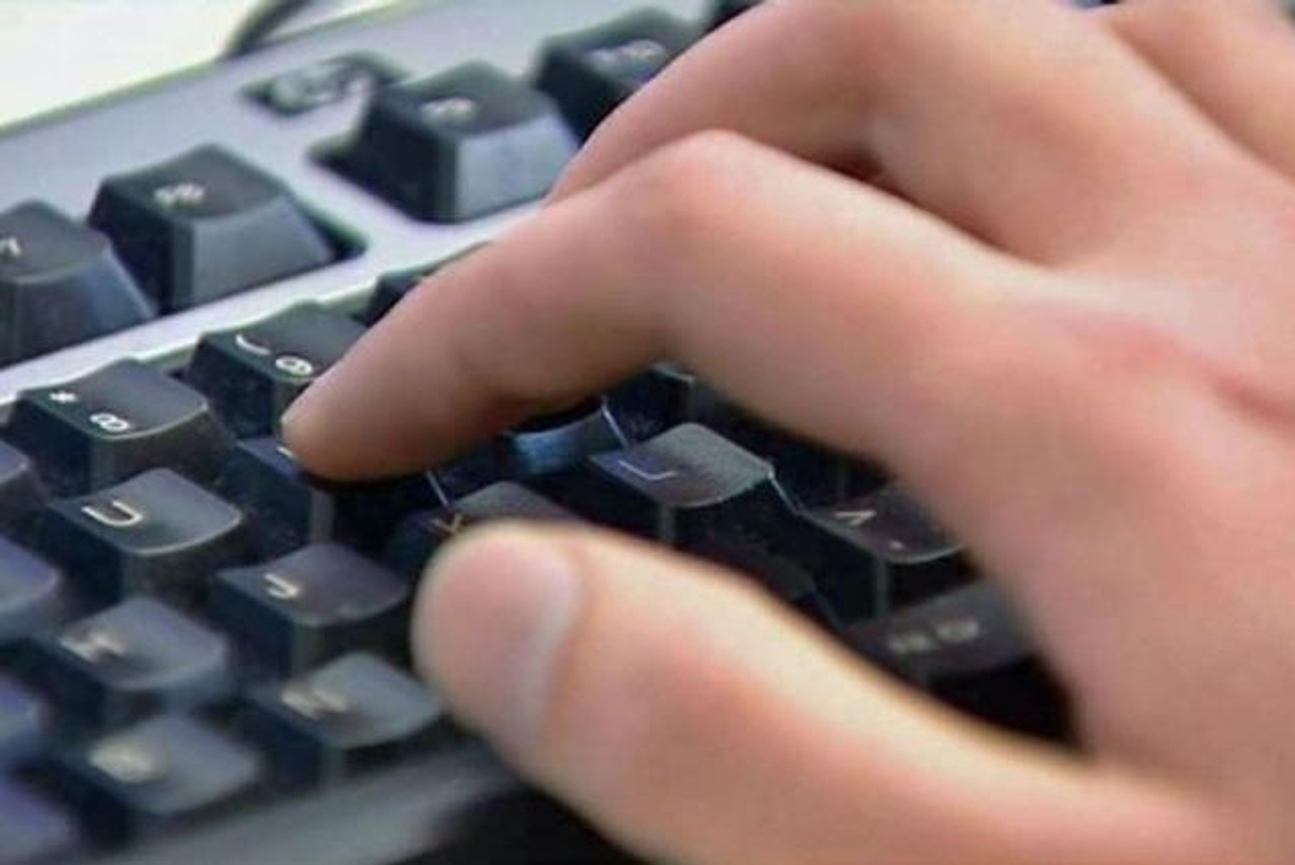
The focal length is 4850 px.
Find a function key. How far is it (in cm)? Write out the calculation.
Location: (208, 228)
Opposite edges: (90, 216), (331, 244)
Apparent span = √((331 − 90)² + (244 − 216)²) = 243 px
Real span ≈ 1.9 cm
Depth = focal length × real span ÷ apparent span = 4850 × 1.9 ÷ 243 = 37.9 cm
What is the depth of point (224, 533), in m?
0.340
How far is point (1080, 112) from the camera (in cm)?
35.4
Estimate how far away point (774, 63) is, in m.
0.366
